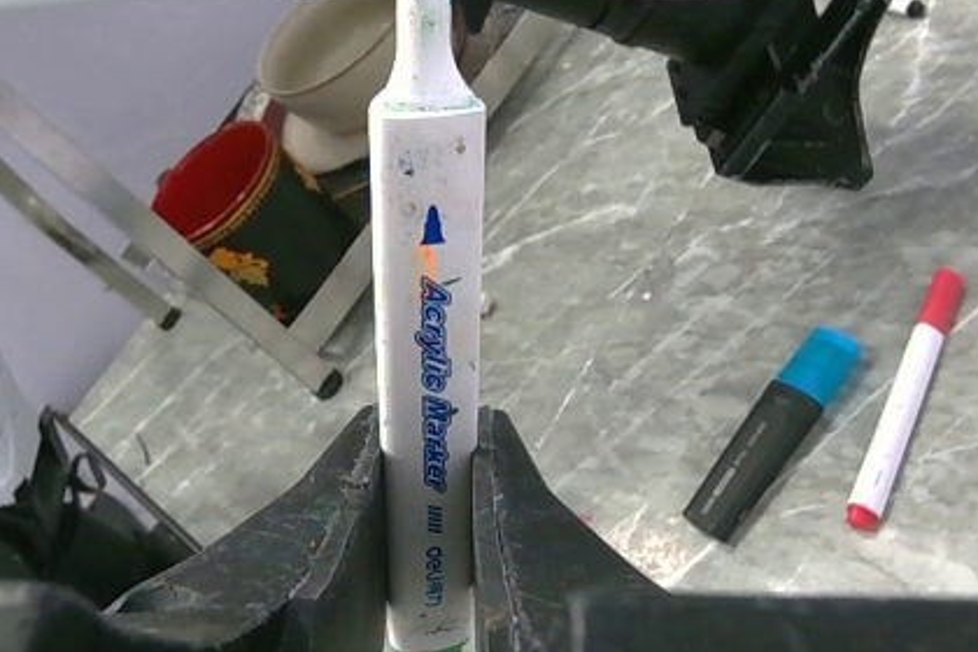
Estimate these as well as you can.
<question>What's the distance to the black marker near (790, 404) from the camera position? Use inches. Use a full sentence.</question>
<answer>The black marker near (790, 404) has a depth from the camera of 15.5 inches.</answer>
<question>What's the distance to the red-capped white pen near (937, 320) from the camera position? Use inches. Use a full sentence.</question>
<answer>The red-capped white pen near (937, 320) has a depth from the camera of 15.1 inches.</answer>
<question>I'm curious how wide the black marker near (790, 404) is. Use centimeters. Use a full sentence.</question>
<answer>Measured across, the black marker near (790, 404) comes to 2.5 centimeters.</answer>
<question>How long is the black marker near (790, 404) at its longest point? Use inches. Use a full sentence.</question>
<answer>The length of the black marker near (790, 404) is about 4.2 inches.</answer>
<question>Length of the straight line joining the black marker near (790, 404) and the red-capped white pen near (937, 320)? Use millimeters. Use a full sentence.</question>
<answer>The 3D distance between the black marker near (790, 404) and the red-capped white pen near (937, 320) comes to 70 millimeters.</answer>
